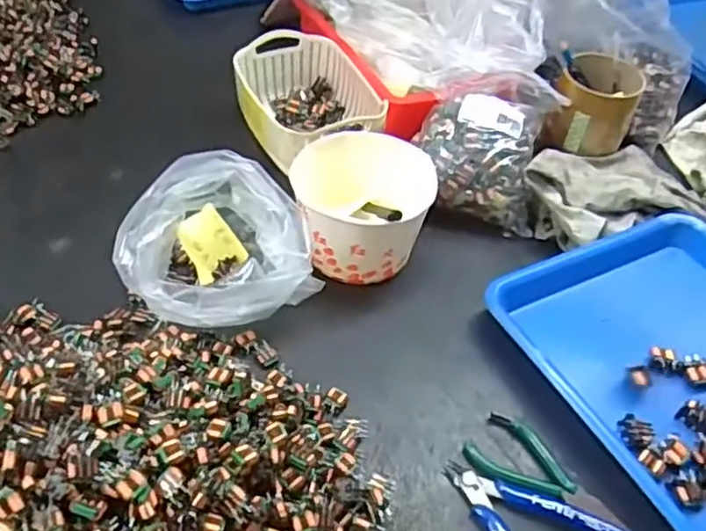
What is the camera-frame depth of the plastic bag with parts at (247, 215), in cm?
52.5
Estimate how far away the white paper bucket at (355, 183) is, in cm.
57.0
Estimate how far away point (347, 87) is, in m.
0.659
